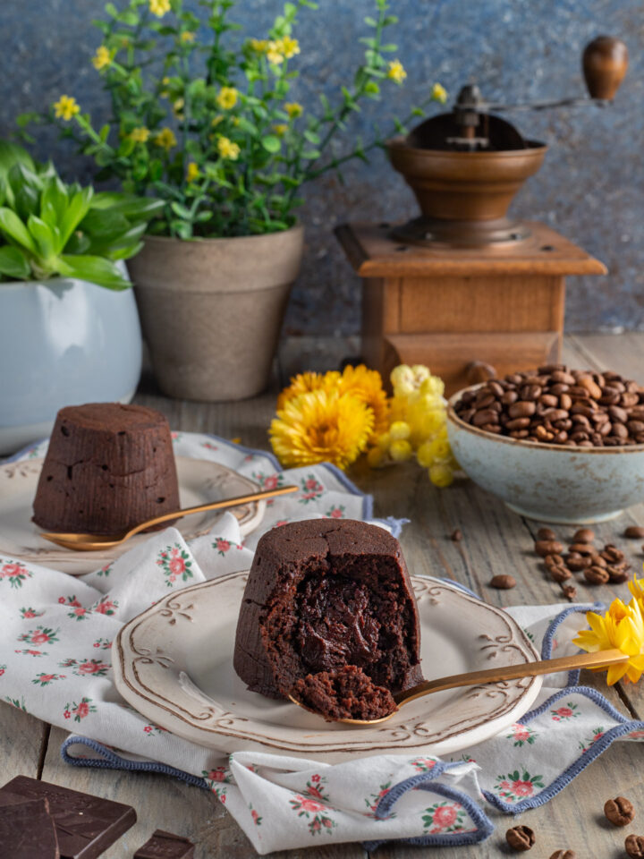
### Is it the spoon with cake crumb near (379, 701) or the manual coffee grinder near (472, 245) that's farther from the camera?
manual coffee grinder

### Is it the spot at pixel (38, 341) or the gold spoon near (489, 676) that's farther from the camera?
spot at pixel (38, 341)

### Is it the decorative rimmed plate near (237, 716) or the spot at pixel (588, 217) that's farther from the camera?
spot at pixel (588, 217)

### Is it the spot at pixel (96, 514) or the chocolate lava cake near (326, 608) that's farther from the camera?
spot at pixel (96, 514)

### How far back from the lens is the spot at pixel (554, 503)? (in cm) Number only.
85

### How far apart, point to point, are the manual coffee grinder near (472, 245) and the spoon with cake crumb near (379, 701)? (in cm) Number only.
46

